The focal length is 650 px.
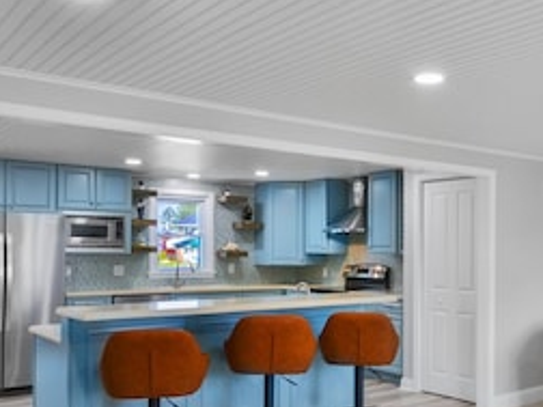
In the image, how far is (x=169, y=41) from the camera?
308 cm

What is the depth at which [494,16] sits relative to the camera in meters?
2.52

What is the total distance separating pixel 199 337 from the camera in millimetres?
3790

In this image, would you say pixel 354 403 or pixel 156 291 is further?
pixel 156 291

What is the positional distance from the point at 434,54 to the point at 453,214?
312cm

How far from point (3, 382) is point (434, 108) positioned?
15.9ft

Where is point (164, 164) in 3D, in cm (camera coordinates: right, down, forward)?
(-102, -35, 686)

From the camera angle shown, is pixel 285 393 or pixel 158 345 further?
pixel 285 393

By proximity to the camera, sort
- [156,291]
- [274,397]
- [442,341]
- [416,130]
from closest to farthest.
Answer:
[274,397]
[416,130]
[442,341]
[156,291]

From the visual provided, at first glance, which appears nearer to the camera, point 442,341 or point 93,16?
point 93,16

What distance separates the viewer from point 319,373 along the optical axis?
14.0ft

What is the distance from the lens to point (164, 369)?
313 centimetres

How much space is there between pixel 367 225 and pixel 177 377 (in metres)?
4.20

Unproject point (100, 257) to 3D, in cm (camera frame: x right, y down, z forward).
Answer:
(-190, 66, 778)

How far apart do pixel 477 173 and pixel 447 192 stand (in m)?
0.59

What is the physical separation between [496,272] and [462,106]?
1.96m

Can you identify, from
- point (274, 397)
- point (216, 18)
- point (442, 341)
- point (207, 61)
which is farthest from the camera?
point (442, 341)

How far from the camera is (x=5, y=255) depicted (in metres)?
6.60

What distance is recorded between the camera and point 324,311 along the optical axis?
14.1 feet

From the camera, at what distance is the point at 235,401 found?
3.90 meters

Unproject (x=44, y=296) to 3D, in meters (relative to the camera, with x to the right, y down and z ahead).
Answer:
(-2.17, 0.94, 6.70)

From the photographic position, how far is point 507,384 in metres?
5.37

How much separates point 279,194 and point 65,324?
187 inches
